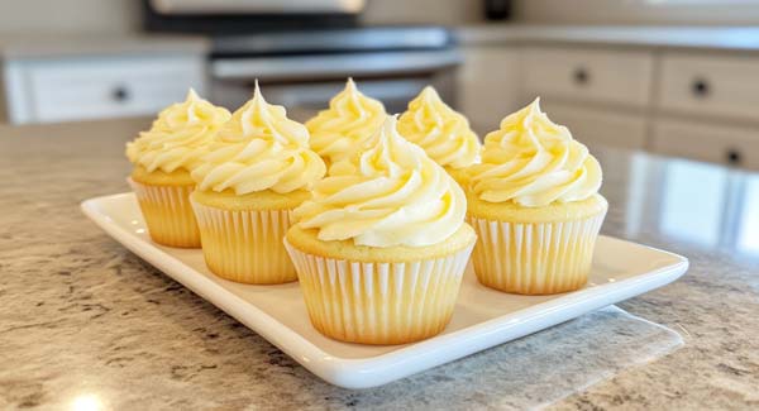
- Any idea how wide the yellow frosting swirl seen at x=386, y=196 is? Use a full sentence.
- The breadth of the yellow frosting swirl seen at x=386, y=196 is about 6.6 centimetres.
- how wide is the cupcake seen at x=381, y=244, more than 13 centimetres?
- nope
- How far is it from the cupcake seen at x=381, y=244 over to the yellow frosting swirl seen at x=386, y=196? Use a full sentence.
- The direct distance between the cupcake seen at x=381, y=244 and the yellow frosting swirl seen at x=386, y=196 works out to 2.0 centimetres.
